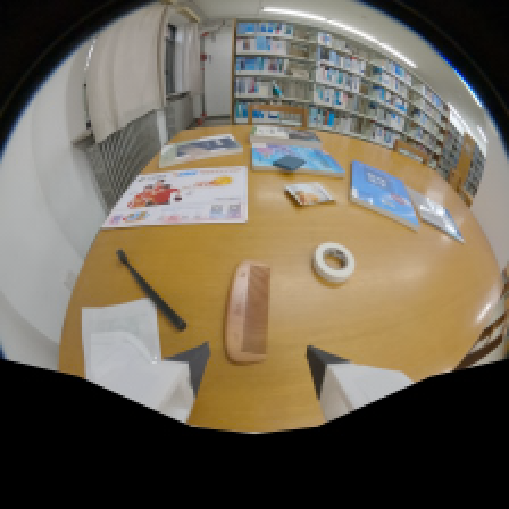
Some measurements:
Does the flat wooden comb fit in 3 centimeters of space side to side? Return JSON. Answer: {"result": false}
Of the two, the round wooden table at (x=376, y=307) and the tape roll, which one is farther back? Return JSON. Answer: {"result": "tape roll"}
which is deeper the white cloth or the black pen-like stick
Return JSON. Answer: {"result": "black pen-like stick"}
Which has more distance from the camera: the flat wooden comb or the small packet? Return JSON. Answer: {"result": "small packet"}
